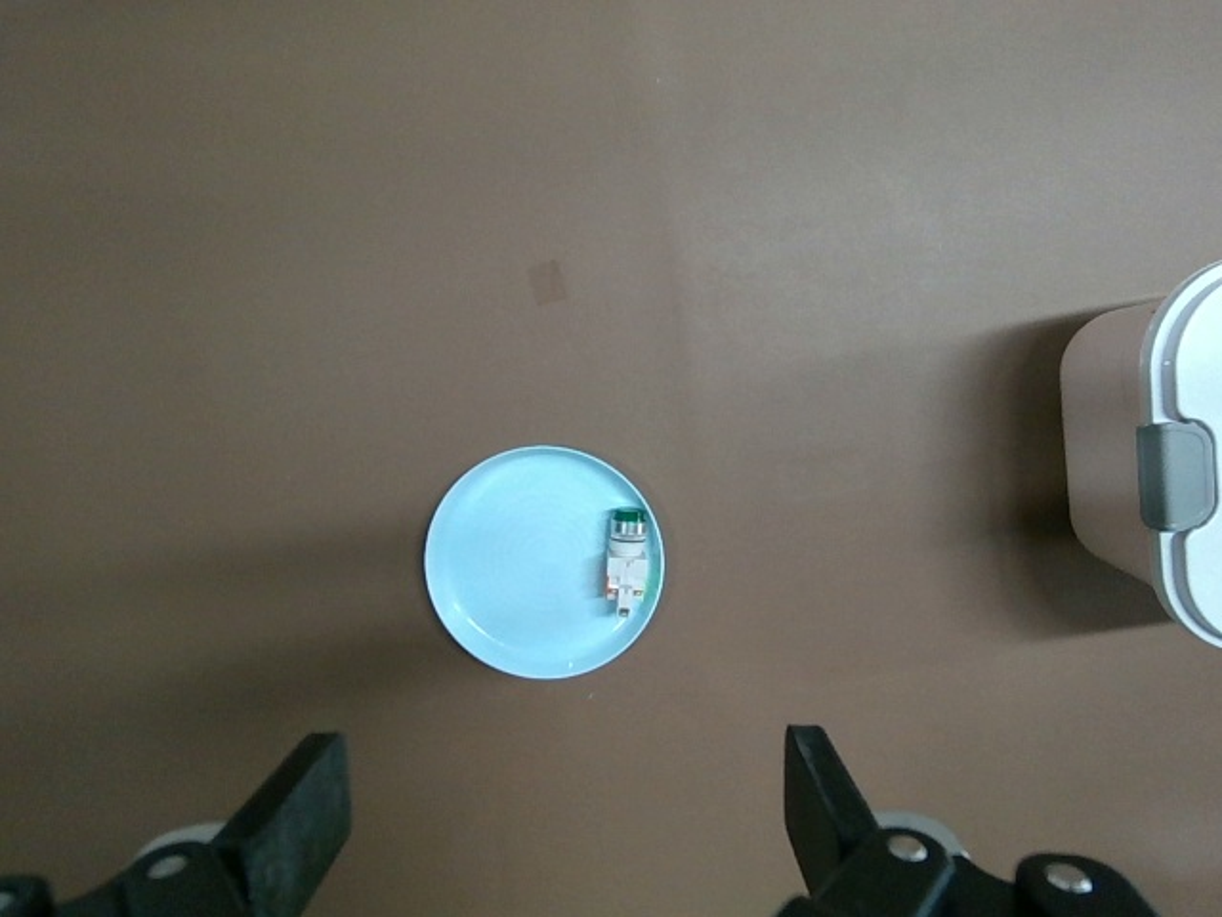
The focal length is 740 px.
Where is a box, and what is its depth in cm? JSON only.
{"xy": [1194, 461], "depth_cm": 42.8}
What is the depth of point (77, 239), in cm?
55.2
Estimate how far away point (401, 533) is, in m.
0.58
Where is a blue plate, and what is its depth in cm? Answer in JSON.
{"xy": [518, 612], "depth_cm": 58.7}
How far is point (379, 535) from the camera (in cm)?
58.2
